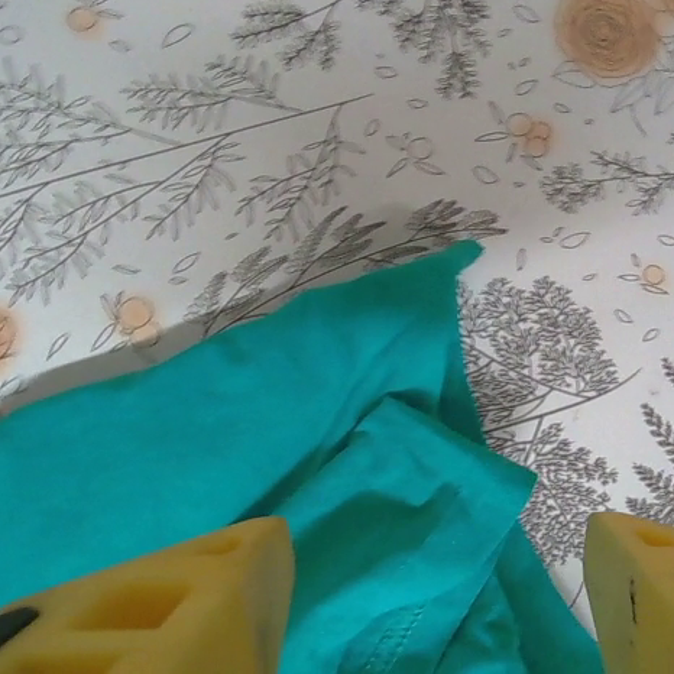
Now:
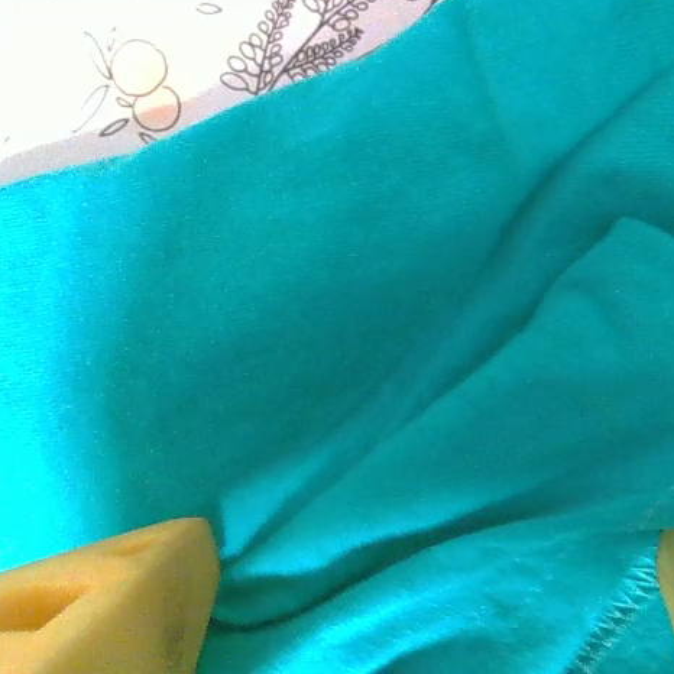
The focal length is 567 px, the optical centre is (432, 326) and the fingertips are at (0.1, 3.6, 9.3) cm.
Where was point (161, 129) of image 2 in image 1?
[147, 346]
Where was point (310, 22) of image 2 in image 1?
[235, 286]
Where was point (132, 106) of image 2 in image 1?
[130, 334]
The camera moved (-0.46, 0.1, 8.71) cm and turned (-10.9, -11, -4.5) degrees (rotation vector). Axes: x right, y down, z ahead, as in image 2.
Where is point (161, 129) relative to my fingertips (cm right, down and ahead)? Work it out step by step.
In image 1: (147, 346)
Lens distortion: small
With the camera's turn undone = (147, 346) rotated by (10.9, 11, 4.5) degrees = (273, 223)
Parallax in x = 273 - 161 = 112 px
Pixels from centre = 273 - 432 = -159 px
Depth = (focal length * move right - pixels from centre * move ahead) / parallax = (567 * (-0.46) - (-159) * 8.71) / 112 = (-260.82 - (-1384.89)) / 112 = 1124.07 / 112 = 10.0 cm
Right of the camera = (x - centre x) * depth / focal length = (161 - 432) * 10.0 / 567 = -4.8 cm
Down from the camera = (y - centre y) * depth / focal length = (129 - 326) * 10.0 / 567 = -3.5 cm
Offset = (right, down, depth) - fingertips = (-4.8, -3.5, 10.0) - (0.1, 3.6, 9.3) = (-4.9, -7.1, 0.7) cm
Between the fingers? no
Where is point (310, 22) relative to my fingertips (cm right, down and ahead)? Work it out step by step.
In image 1: (235, 286)
Lens distortion: small
With the camera's turn undone = (235, 286) rotated by (10.9, 11, 4.5) degrees = (354, 168)
Parallax in y = 168 - 22 = 146 px
Pixels from centre = 168 - 326 = -158 px
Depth = (focal length * move down - pixels from centre * move ahead) / parallax = (567 * 0.1 - (-158) * 8.71) / 146 = (56.7 - (-1376.18)) / 146 = 1432.88 / 146 = 9.8 cm
Right of the camera = (x - centre x) * depth / focal length = (310 - 432) * 9.8 / 567 = -2.1 cm
Down from the camera = (y - centre y) * depth / focal length = (22 - 326) * 9.8 / 567 = -5.3 cm
Offset = (right, down, depth) - fingertips = (-2.1, -5.3, 9.8) - (0.1, 3.6, 9.3) = (-2.2, -8.9, 0.5) cm
Between the fingers? no
